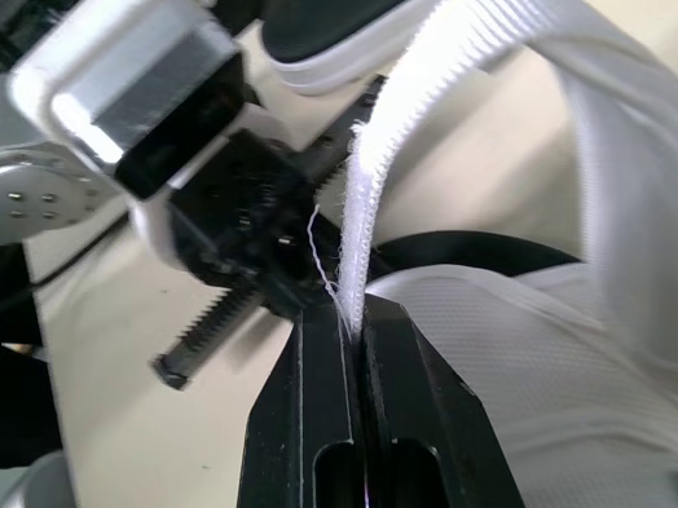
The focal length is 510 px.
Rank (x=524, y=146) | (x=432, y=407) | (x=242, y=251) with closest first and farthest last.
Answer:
(x=432, y=407) < (x=242, y=251) < (x=524, y=146)

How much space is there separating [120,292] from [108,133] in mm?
181

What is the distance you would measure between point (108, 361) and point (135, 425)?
0.147 ft

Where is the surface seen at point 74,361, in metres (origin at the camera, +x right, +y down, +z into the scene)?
(-0.139, 0.056, 0.256)

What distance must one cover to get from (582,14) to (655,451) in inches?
3.40

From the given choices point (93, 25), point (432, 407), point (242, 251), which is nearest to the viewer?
point (432, 407)

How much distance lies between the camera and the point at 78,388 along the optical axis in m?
0.245

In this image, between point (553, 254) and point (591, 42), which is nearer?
point (591, 42)

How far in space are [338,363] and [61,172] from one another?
0.556 ft

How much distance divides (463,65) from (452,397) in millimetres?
44

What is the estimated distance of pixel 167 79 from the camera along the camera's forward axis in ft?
0.353

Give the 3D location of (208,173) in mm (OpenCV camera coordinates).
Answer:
(-39, -24, 151)

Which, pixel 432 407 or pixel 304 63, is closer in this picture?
pixel 432 407

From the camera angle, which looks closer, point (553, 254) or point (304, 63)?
point (553, 254)

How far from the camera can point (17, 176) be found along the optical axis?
187 mm

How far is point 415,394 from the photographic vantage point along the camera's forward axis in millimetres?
67

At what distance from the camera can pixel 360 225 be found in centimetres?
8.3

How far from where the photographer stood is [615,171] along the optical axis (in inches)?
3.49

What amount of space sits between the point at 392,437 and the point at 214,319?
119mm

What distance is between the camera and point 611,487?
0.099m

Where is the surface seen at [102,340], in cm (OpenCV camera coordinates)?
(-12.2, 4.5, 25.4)

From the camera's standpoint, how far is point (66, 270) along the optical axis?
0.300 meters

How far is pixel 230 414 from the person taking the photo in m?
0.195
